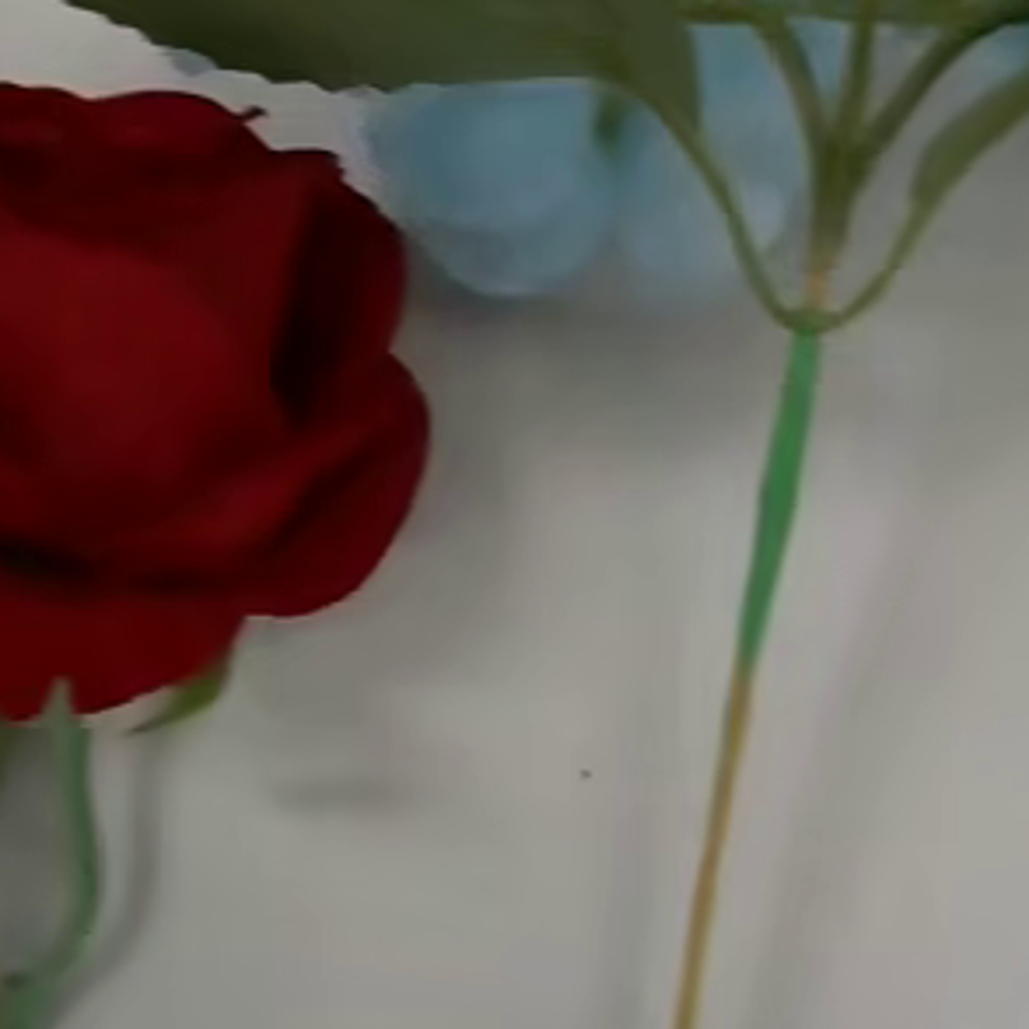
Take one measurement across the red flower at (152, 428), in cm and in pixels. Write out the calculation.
Physical size ≈ 7.8 cm
Edge pixels: (152, 96), (152, 687)
Apparent size = 687 - 96 = 591 px
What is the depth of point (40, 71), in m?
0.23
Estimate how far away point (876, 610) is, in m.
0.20
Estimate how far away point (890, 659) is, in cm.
19.6
